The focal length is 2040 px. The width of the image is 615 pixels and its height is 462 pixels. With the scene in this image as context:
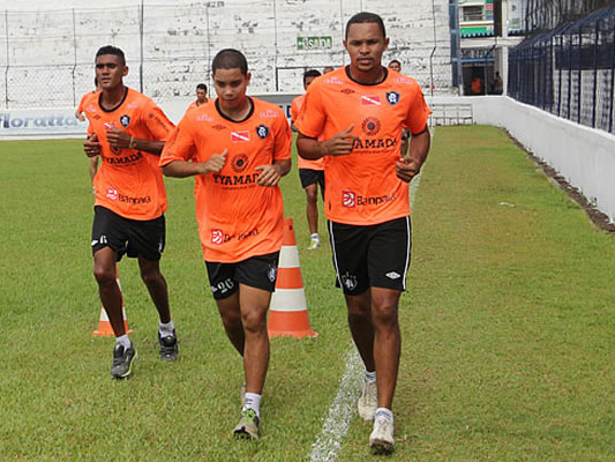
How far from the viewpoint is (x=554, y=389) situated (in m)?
12.4

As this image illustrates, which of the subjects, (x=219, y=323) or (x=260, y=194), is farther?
(x=219, y=323)

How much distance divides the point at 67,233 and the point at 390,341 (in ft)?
56.3

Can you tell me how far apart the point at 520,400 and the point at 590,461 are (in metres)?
1.99

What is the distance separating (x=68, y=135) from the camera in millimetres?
77073

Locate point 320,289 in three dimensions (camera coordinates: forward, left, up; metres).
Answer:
(18.92, -0.12, -0.54)

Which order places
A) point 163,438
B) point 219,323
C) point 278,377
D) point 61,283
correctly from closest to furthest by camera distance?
point 163,438 → point 278,377 → point 219,323 → point 61,283

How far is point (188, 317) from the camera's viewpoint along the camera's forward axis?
16.9m

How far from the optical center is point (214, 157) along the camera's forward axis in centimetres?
1111

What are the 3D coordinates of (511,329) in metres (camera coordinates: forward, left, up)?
(15.49, -1.55, -0.75)

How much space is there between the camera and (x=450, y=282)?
1951 cm

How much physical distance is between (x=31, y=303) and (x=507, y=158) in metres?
30.6

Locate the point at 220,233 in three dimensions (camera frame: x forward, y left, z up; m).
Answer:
(11.53, 0.49, -0.02)

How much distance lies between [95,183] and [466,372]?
2.97 metres

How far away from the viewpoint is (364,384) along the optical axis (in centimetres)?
1234

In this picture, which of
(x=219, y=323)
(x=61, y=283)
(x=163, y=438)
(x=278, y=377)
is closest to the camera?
(x=163, y=438)

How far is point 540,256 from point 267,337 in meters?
11.1

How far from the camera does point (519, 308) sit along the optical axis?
17.0 metres

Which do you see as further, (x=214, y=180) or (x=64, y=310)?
(x=64, y=310)

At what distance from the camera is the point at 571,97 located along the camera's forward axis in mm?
39031

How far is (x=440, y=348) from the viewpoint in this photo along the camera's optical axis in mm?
14475

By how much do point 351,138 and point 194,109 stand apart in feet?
4.56
